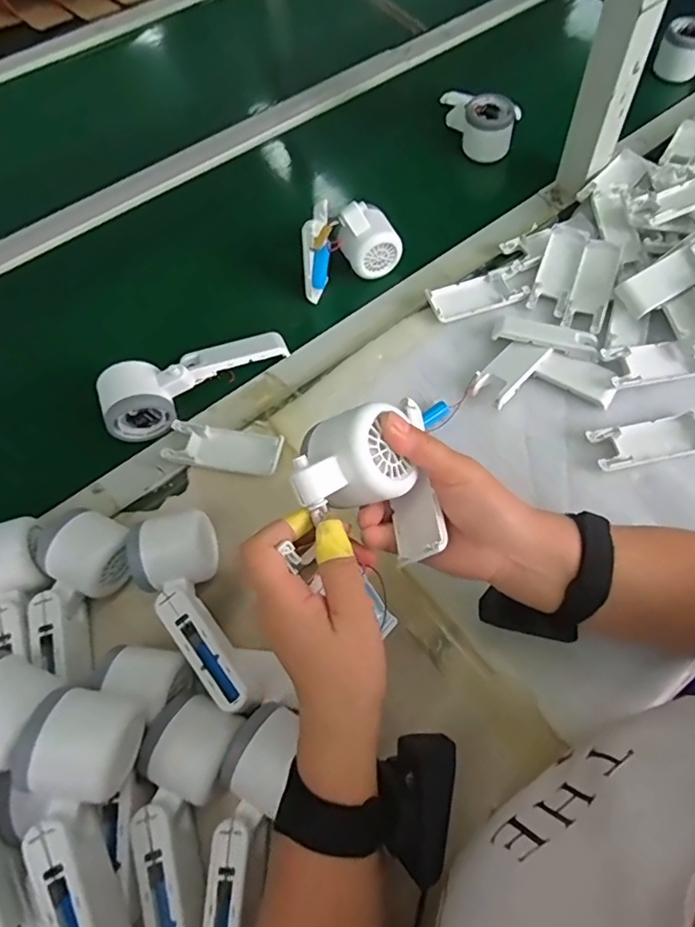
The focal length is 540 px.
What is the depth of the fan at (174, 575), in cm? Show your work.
Opposite edges: (188, 510), (227, 711)
Real size ≈ 16.1 cm
Apparent size = sqrt((227 - 188)^2 + (711 - 510)^2) = 205 px
Distance from the camera = focal length * real size / apparent size = 540 * 16.1 / 205 = 42.4 cm
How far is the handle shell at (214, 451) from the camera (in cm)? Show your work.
Opposite edges: (161, 450), (277, 468)
Real size ≈ 11.0 cm
Apparent size = sqrt((277 - 161)^2 + (468 - 450)^2) = 117 px
Distance from the camera = focal length * real size / apparent size = 540 * 11.0 / 117 = 50.8 cm
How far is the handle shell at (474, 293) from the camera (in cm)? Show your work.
Opposite edges: (431, 307), (534, 272)
Real size ≈ 11.6 cm
Apparent size = sqrt((534 - 431)^2 + (307 - 272)^2) = 109 px
Distance from the camera = focal length * real size / apparent size = 540 * 11.6 / 109 = 57.5 cm
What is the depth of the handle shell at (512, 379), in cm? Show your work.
Opposite edges: (551, 348), (495, 407)
Real size ≈ 8.0 cm
Apparent size = sqrt((551 - 495)^2 + (407 - 348)^2) = 81 px
Distance from the camera = focal length * real size / apparent size = 540 * 8.0 / 81 = 53.3 cm
